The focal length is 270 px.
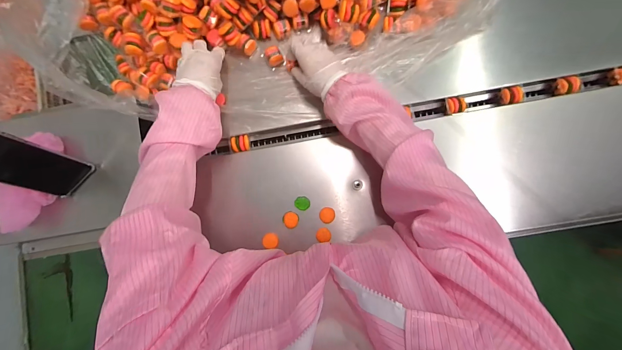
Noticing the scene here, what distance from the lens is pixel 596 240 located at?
1.330 m

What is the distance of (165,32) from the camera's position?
1.569ft

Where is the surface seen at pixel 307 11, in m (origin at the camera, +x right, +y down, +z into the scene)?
(-0.006, -0.291, 0.488)

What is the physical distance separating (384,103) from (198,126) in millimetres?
295

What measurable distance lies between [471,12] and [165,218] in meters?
0.563

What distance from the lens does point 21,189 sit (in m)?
0.443

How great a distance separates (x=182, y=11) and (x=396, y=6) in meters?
0.382

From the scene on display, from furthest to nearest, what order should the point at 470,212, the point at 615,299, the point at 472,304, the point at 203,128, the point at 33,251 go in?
the point at 615,299 → the point at 33,251 → the point at 203,128 → the point at 470,212 → the point at 472,304

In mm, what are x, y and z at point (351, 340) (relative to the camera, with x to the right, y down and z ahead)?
(35, 145, 239)

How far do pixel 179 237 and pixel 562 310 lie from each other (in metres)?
1.725

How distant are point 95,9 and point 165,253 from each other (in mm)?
487

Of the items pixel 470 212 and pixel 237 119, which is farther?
pixel 237 119

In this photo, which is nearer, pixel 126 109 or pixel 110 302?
pixel 110 302

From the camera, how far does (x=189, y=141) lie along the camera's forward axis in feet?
1.311

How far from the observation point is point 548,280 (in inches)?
50.89

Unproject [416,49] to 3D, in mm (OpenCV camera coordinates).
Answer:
(194, -231, 502)

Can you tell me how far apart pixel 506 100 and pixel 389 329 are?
48.3 centimetres

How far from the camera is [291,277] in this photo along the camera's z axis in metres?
0.312

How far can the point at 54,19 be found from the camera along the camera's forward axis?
1.569 ft

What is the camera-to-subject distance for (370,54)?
0.481m

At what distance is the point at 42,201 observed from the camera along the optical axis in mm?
469

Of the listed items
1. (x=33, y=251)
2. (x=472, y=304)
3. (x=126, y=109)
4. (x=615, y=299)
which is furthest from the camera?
(x=615, y=299)

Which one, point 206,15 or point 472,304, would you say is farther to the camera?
point 206,15
